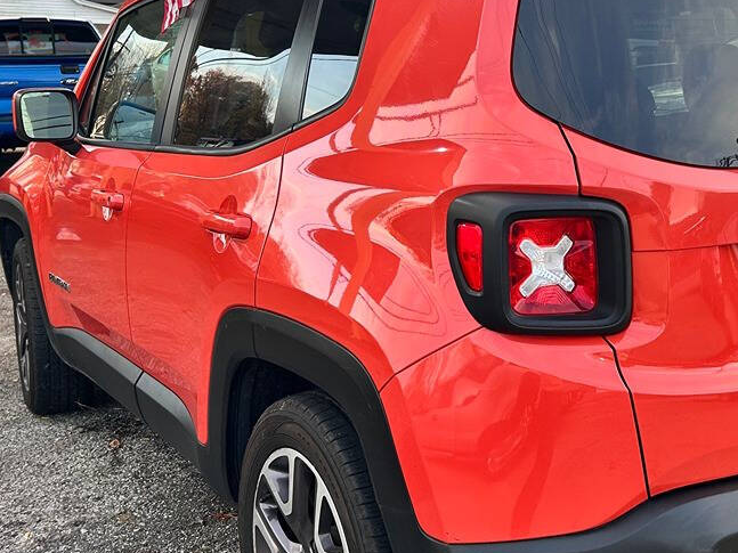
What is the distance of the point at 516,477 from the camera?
1.83 m

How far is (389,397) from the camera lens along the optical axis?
200 centimetres

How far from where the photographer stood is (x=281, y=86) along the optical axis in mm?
2627

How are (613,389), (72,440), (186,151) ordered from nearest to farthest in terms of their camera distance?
(613,389) → (186,151) → (72,440)

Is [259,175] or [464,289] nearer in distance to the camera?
[464,289]

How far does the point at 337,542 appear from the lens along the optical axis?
229 centimetres

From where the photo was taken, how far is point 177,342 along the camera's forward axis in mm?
3076

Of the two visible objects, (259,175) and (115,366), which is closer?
(259,175)

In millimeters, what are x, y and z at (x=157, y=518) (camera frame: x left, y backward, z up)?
(723, -3755, -838)

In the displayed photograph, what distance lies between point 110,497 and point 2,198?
5.31ft

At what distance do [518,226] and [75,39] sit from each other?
13.2m

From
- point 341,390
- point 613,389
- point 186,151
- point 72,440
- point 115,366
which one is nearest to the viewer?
point 613,389

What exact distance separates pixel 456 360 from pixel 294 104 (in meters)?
0.94

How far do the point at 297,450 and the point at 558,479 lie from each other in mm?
729

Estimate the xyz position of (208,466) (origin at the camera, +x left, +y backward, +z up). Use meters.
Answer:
(0.43, -2.89, -0.51)

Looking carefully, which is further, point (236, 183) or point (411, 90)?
point (236, 183)

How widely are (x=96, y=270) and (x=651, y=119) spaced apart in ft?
7.85

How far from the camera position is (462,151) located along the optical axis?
1914 mm

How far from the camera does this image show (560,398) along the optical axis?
5.90 ft

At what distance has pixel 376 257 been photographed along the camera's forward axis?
207 cm

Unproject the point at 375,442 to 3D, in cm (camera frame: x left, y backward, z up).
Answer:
(-2, -206, -33)

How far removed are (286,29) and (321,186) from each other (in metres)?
0.59

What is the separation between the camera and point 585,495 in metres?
1.82
